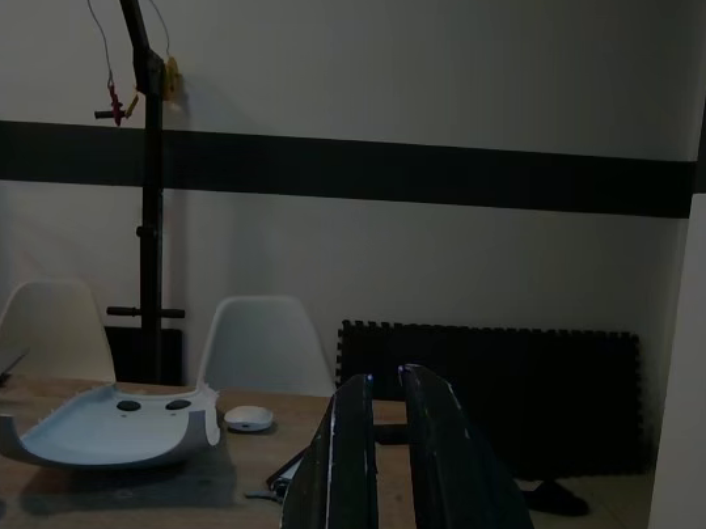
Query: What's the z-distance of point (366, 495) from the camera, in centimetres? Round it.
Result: 7
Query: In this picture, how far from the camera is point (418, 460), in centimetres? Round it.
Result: 8
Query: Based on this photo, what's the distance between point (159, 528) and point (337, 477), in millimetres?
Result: 480
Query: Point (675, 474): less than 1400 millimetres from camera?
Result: yes
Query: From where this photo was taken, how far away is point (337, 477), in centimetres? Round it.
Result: 7
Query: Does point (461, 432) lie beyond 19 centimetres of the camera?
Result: no
